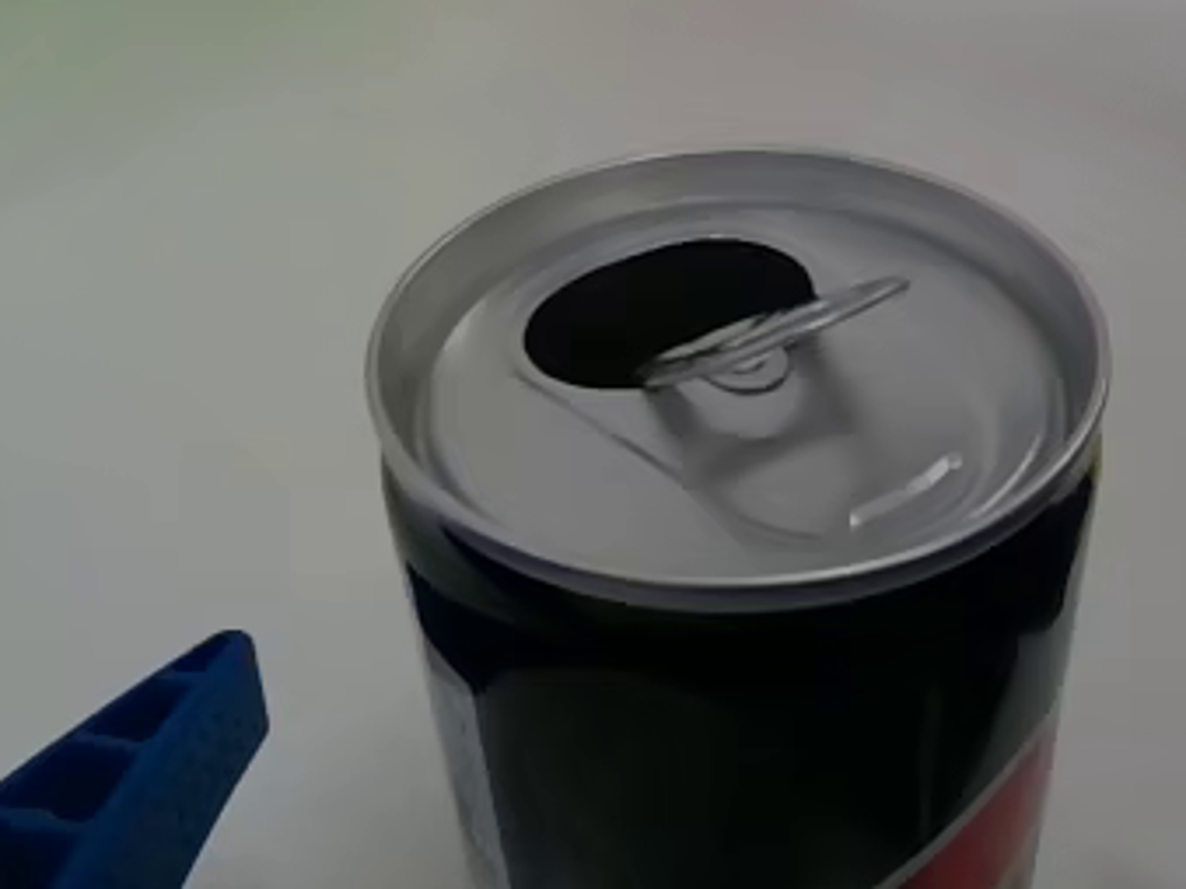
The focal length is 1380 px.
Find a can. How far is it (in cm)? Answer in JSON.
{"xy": [743, 589], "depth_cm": 8.1}
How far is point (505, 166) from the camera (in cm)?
33.2
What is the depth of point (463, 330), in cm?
10.3
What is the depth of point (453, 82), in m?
0.369
